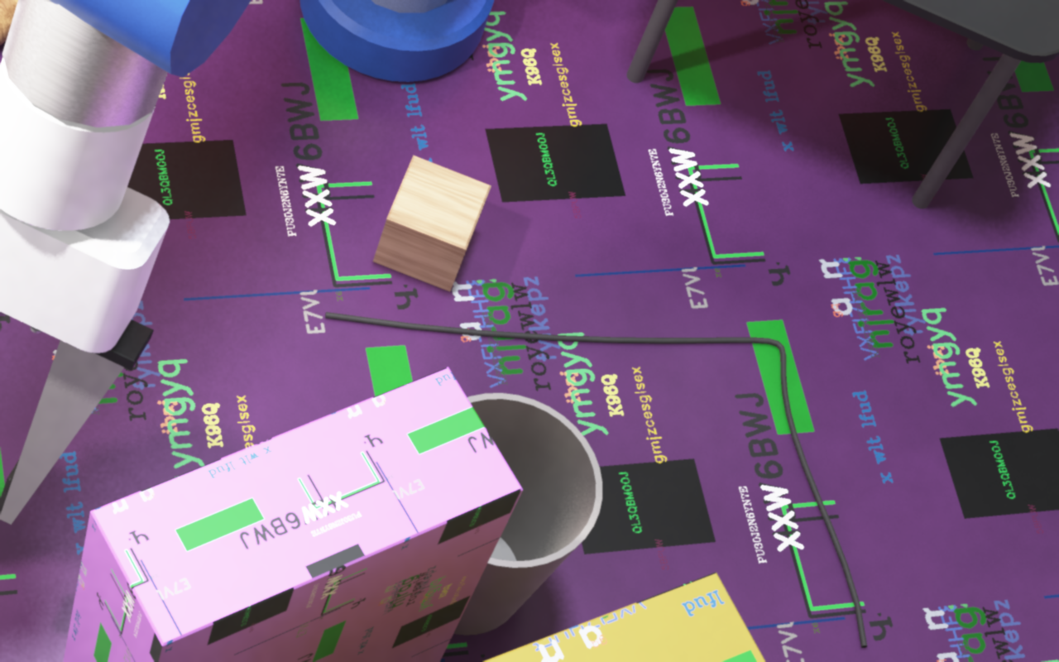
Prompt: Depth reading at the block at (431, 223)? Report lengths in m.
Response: 1.27

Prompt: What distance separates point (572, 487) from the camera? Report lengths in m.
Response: 1.17

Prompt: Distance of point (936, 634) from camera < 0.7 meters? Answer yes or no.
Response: No

